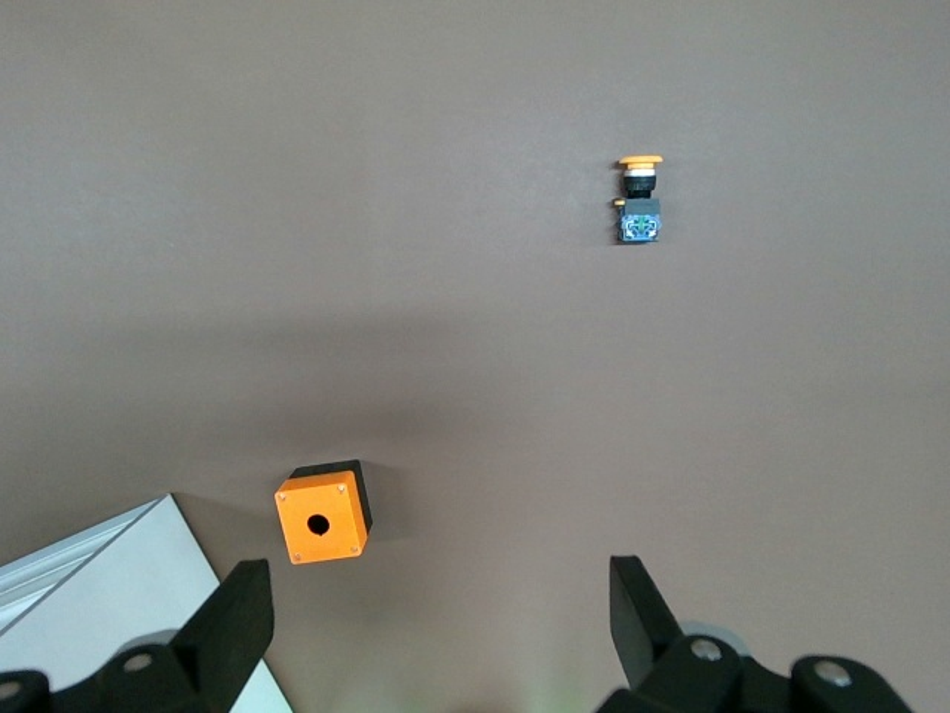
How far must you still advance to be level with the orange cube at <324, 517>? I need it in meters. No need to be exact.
0.40m
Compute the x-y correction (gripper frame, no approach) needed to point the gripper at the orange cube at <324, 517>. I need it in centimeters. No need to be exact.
left: 14cm; down: 15cm
